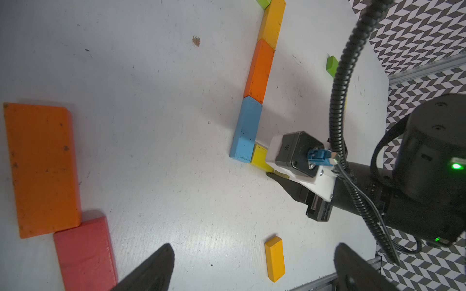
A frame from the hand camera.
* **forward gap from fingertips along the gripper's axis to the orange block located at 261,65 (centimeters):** 22
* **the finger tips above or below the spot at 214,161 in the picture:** below
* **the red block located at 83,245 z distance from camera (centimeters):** 14
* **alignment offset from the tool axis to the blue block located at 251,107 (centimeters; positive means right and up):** (1, 4)
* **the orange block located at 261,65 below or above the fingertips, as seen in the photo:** above
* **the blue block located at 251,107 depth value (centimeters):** 24
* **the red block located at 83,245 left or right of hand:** left
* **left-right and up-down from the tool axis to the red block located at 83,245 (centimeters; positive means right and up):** (-14, -4)
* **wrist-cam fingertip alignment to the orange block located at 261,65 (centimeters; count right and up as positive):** (2, 9)
